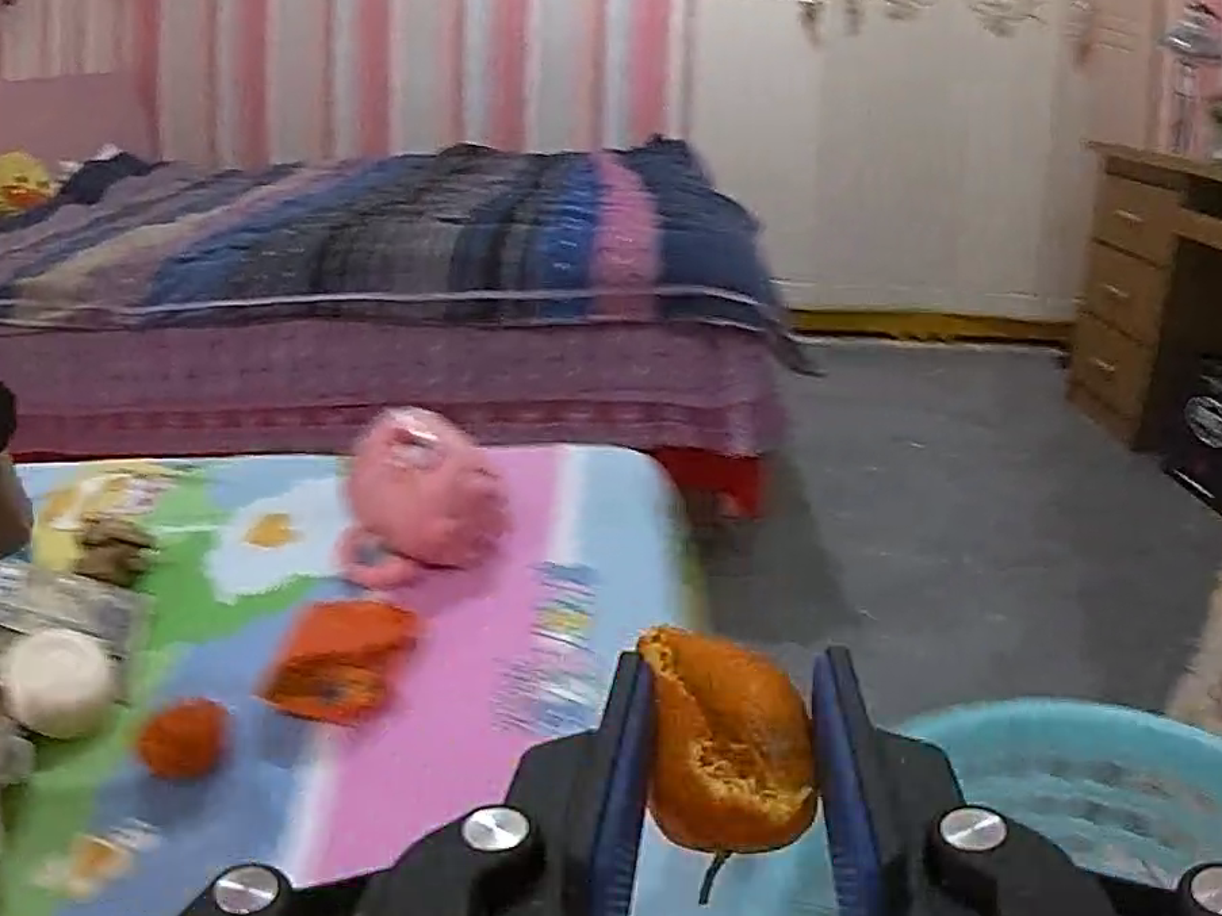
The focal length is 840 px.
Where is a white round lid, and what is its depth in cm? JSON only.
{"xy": [57, 678], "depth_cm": 28.8}
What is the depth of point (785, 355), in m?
1.188
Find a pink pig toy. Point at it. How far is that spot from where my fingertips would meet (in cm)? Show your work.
Where the fingertips would meet: pixel (736, 685), depth: about 12.9 cm
Pink pig toy: pixel (422, 502), depth: about 42.1 cm
Forward = object depth - fingertip depth = 42.1 - 12.9 = 29.2 cm
Right of the fingertips: about -16.3 cm
Down from the fingertips: about -1.1 cm
Total distance = sqrt(forward^2 + right^2 + down^2) = sqrt(29.2^2 + (-16.3)^2 + (-1.1)^2) = 33.5 cm
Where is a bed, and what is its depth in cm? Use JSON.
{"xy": [330, 313], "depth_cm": 111.7}
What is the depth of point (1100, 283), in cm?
205.0
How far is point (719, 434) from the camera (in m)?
1.205
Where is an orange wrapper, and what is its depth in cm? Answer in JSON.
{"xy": [341, 651], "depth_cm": 33.7}
